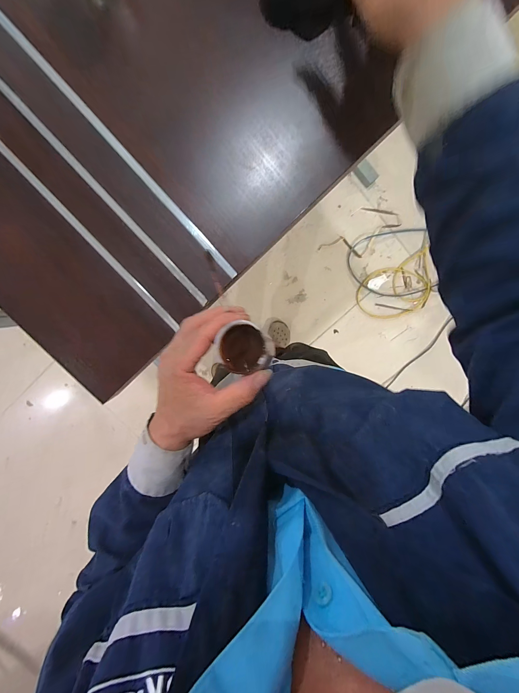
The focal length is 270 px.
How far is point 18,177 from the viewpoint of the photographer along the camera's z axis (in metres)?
0.32

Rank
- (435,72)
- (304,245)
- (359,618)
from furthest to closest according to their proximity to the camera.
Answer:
(304,245) → (435,72) → (359,618)

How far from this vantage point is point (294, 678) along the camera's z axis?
0.14 metres

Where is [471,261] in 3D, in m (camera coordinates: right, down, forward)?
(0.186, -0.074, 0.235)

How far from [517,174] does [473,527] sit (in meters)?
0.24

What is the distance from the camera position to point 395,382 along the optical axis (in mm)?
1375

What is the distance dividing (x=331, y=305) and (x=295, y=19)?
1.08m

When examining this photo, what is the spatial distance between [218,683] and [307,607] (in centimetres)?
5.6

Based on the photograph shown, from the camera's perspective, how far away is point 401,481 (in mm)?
201

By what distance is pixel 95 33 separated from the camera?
29.4cm

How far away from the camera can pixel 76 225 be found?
0.32m

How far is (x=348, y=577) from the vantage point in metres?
0.16

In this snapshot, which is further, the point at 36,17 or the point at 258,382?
the point at 36,17

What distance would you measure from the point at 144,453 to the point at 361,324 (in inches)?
48.68

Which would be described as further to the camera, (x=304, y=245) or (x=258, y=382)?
(x=304, y=245)

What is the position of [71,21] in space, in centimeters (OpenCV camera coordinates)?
(-20.2, -34.9, 28.9)

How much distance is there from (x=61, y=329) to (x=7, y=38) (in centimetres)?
31.9

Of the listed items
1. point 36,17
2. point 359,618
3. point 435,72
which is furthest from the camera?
point 36,17

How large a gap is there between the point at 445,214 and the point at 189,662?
1.212 ft

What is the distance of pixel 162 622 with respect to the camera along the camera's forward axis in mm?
170

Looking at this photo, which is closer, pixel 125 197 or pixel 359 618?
pixel 359 618

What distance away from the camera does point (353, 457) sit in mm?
230

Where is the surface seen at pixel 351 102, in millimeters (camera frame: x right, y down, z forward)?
(105, -278, 305)
